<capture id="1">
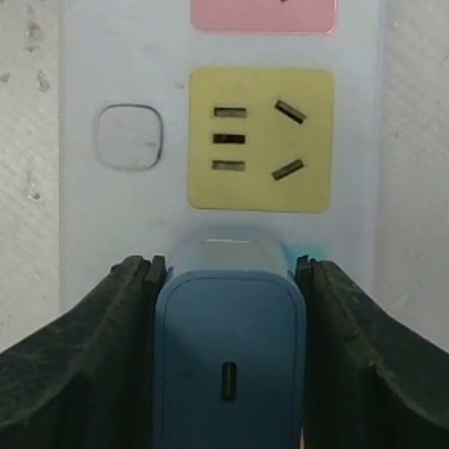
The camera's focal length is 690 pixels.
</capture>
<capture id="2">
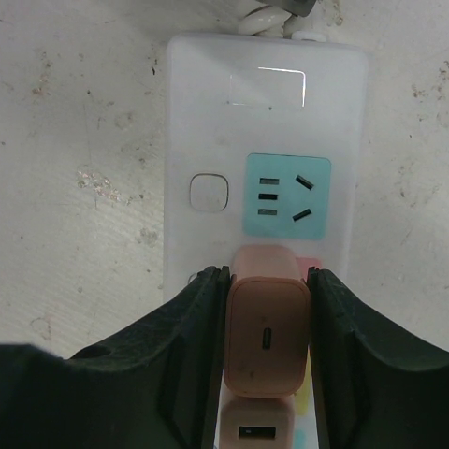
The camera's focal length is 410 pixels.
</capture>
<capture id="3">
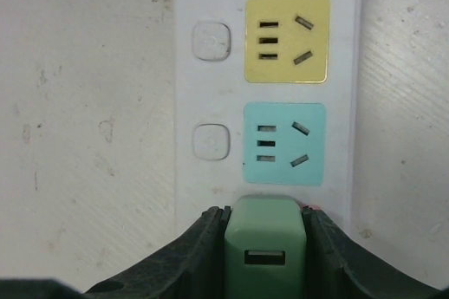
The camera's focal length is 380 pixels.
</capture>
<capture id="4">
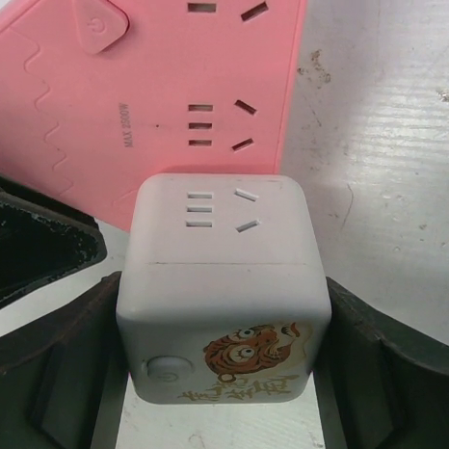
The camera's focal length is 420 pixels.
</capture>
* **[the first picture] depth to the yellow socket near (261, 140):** 168 millimetres
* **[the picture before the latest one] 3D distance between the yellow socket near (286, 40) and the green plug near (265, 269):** 94 millimetres
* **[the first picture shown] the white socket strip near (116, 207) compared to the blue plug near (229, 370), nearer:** the blue plug
